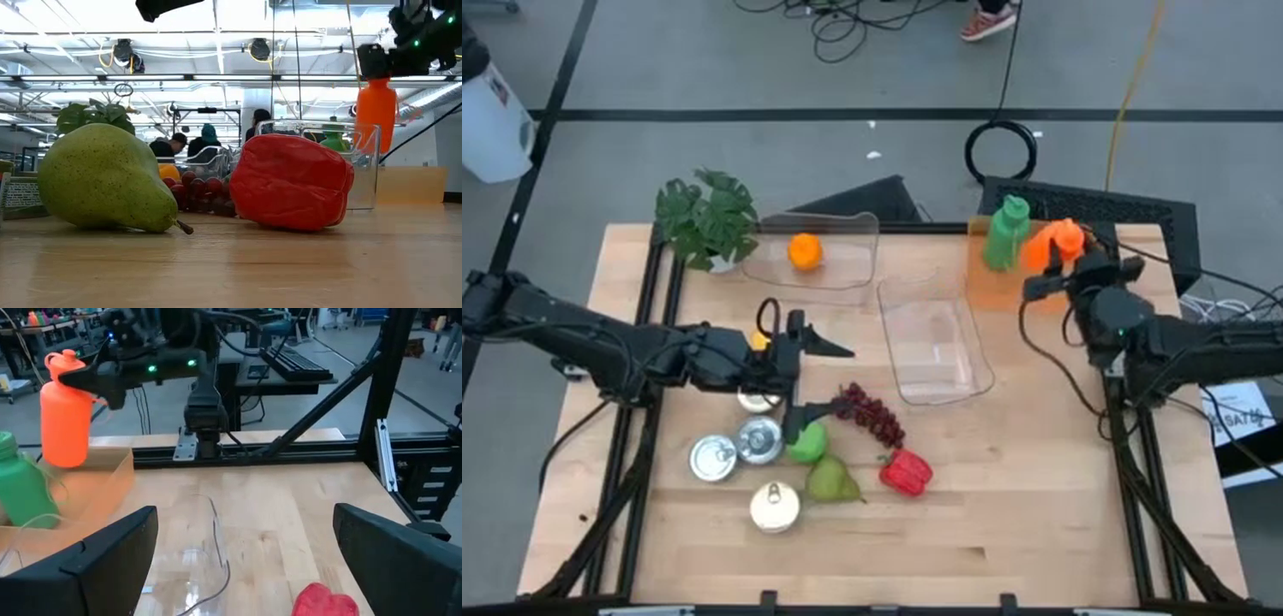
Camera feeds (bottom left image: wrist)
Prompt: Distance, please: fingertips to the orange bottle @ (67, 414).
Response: roughly 39.5cm

